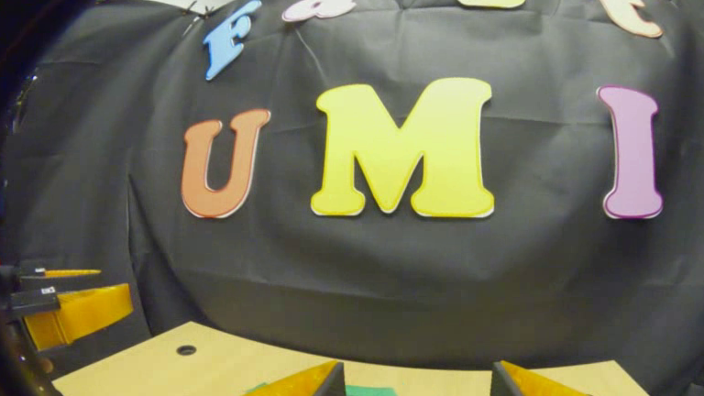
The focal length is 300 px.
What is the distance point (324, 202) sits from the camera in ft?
1.963

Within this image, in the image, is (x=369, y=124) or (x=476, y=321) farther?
(x=369, y=124)

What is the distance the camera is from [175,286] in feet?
2.462

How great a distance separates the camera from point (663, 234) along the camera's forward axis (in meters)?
0.336

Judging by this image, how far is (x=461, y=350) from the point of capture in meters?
0.479

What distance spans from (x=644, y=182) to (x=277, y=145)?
79.3 centimetres

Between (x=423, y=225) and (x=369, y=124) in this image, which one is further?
(x=369, y=124)

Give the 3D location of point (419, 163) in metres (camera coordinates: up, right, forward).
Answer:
(0.075, 0.123, 0.540)

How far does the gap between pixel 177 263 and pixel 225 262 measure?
0.206 m

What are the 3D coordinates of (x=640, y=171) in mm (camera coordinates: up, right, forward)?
(89, 543, 367)

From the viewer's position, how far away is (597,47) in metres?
0.430

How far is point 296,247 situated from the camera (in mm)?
609

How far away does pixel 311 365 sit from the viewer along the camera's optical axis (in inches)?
21.16

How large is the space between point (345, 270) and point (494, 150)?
0.387m

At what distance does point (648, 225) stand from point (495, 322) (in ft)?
1.294

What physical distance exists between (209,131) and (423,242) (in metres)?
0.660

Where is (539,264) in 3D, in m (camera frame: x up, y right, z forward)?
(-0.129, 0.331, 0.436)

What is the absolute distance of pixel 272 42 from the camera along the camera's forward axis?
727mm

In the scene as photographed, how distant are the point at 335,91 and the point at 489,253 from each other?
0.501 meters

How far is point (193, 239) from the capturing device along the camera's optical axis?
71.7 centimetres

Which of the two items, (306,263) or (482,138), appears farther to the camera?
(306,263)
